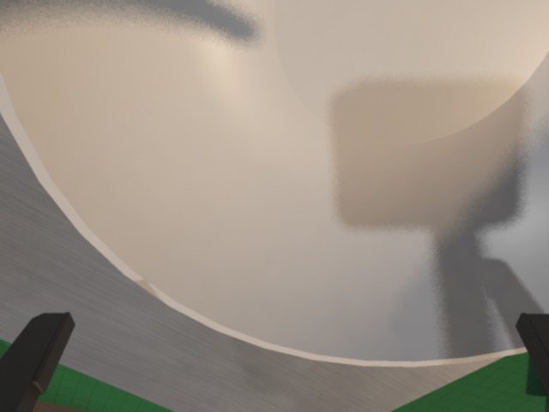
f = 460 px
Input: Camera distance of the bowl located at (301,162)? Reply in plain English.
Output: 0.155 m or so.
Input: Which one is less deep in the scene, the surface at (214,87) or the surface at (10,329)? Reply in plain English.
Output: Should be the surface at (214,87).
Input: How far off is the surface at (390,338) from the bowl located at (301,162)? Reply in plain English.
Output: Close to 0.066 m.
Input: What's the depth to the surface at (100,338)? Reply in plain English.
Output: Roughly 0.227 m from the viewpoint.
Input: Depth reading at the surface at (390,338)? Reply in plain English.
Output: Maybe 0.154 m.
